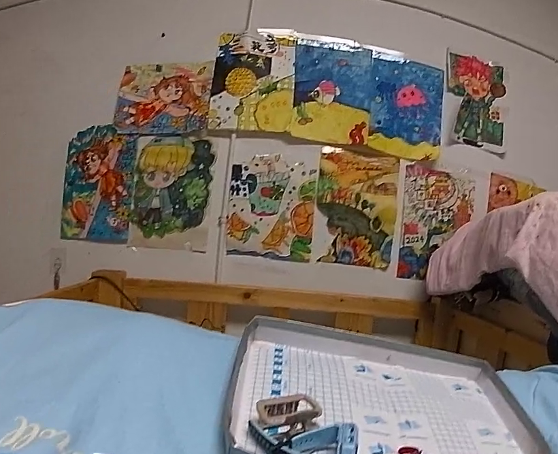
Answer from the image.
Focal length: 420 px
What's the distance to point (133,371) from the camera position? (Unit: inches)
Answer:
I'd say 14.8 inches.
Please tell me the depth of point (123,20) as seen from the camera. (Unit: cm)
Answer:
Its depth is about 129.6 centimeters.
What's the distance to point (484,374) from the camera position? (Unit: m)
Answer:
0.530 meters from the camera.
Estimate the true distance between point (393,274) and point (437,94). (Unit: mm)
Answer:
It's about 652 millimeters.
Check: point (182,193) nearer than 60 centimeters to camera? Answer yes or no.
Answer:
no
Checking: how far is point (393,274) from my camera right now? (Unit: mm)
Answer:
1316 millimeters or so.
